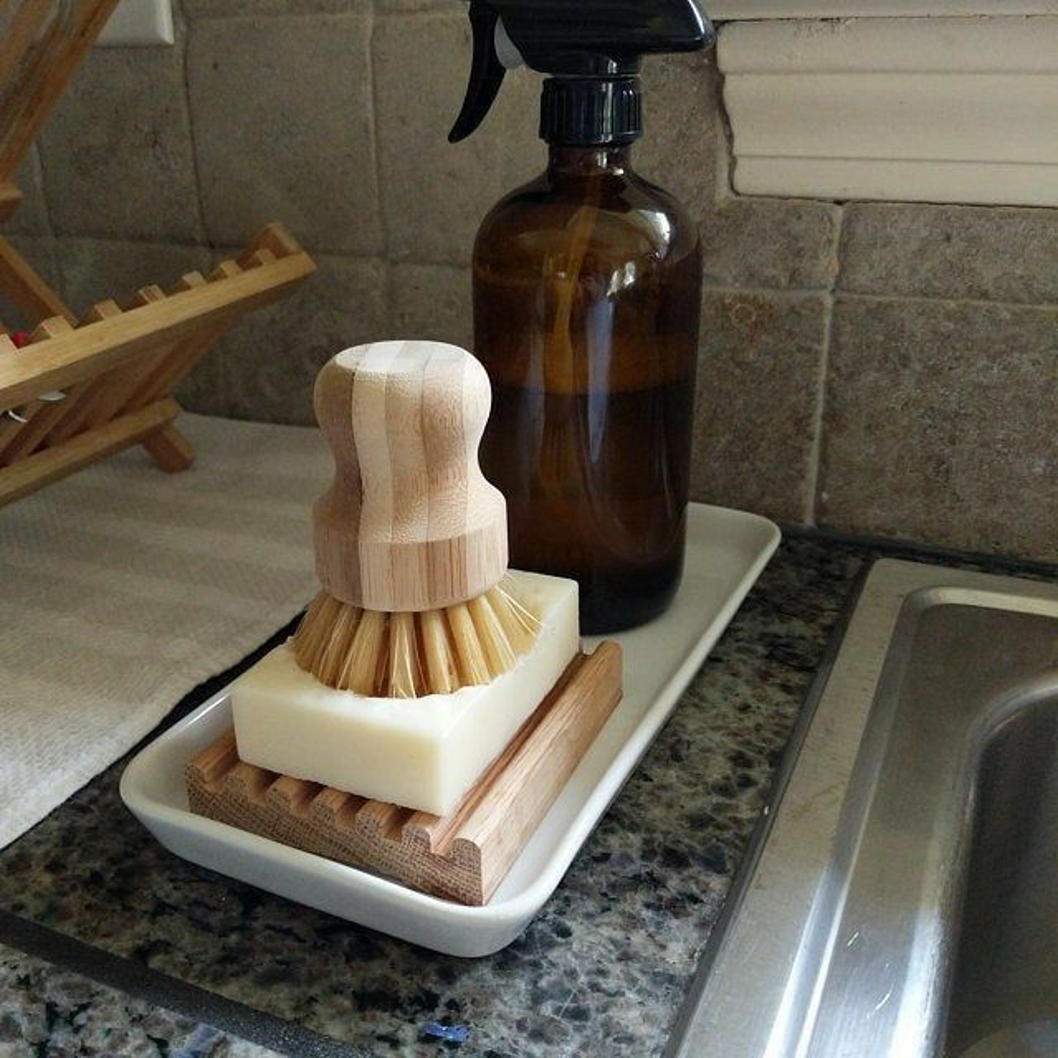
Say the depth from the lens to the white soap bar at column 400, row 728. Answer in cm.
From where the picture was taken, the white soap bar at column 400, row 728 is about 45.1 centimetres away.
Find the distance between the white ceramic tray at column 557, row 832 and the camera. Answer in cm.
From where the picture was taken, the white ceramic tray at column 557, row 832 is about 48.7 centimetres away.
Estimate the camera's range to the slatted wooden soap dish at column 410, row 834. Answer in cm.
Along the camera's viewing axis, the slatted wooden soap dish at column 410, row 834 is 44.9 centimetres out.
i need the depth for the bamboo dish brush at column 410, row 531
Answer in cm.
The distance between the lens and the bamboo dish brush at column 410, row 531 is 45.2 centimetres.
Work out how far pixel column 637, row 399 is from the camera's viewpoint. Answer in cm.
From the viewpoint of this photo, pixel column 637, row 399 is 56.6 centimetres away.
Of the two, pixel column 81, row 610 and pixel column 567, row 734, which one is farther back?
Checking pixel column 81, row 610 against pixel column 567, row 734, the farther from the camera turns out to be pixel column 81, row 610.
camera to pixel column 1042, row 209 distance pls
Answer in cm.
From where the picture was taken, pixel column 1042, row 209 is about 61.0 centimetres away.
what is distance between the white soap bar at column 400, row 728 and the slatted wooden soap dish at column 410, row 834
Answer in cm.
Taking depth into account, the white soap bar at column 400, row 728 and the slatted wooden soap dish at column 410, row 834 are 2.7 centimetres apart.
